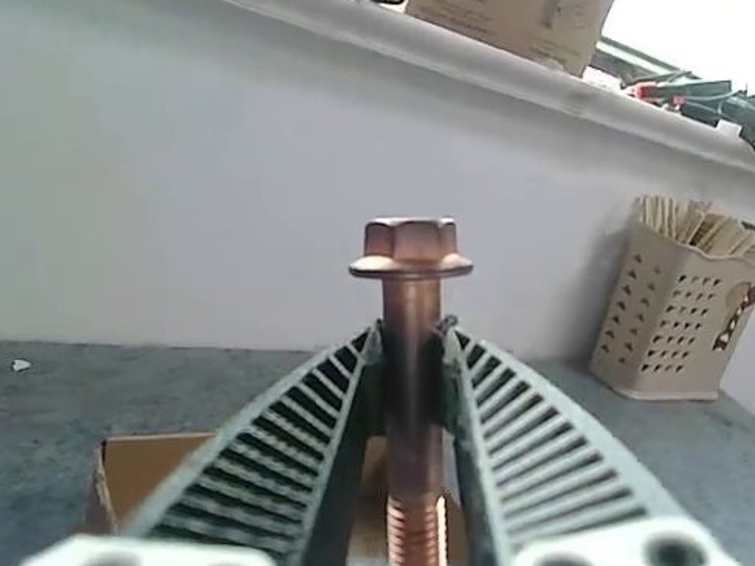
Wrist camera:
the on-screen vertical direction for getting the beige lattice basket at (681, 304) to the cardboard box at (134, 464) is down
Which way the beige lattice basket at (681, 304) moves to reach the cardboard box at (134, 464), left or right in the image: left.
From the camera's view, relative to the cardboard box at (134, 464), the copper bolt is on the right.
The copper bolt is the target; the vertical direction the cardboard box at (134, 464) needs to travel in the image is up.
Pushing the cardboard box at (134, 464) to the beige lattice basket at (681, 304) moves it, in depth from the camera, farther
